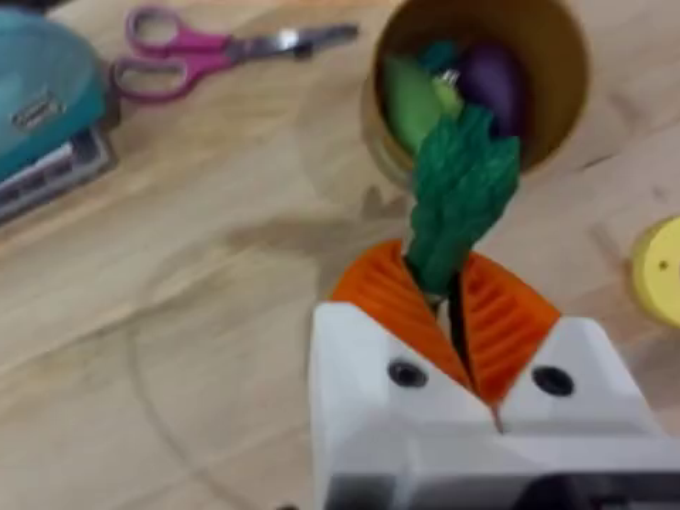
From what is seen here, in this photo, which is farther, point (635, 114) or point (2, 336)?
point (635, 114)

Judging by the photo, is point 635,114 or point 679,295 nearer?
point 679,295

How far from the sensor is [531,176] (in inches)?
17.84

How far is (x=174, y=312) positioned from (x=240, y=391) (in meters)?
0.087

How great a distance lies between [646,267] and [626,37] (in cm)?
20.6

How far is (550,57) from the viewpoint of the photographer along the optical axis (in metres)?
0.378

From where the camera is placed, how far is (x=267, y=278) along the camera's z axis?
435 millimetres

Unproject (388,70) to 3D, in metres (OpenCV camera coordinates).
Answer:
(0.035, -0.135, 0.382)

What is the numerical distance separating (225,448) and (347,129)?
28.9 cm

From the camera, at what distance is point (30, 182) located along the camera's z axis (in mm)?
425

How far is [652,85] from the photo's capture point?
0.469m

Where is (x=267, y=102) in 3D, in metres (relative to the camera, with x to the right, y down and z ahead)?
(-0.066, -0.138, 0.464)

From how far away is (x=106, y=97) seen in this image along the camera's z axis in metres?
0.460

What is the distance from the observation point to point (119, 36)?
47.4 centimetres

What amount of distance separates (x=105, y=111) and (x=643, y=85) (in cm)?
46.6

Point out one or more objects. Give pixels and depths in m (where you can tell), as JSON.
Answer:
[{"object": "bucket", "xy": [565, 71], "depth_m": 0.367}, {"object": "vegetable", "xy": [456, 199]}]

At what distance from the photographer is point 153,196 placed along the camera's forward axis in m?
0.447
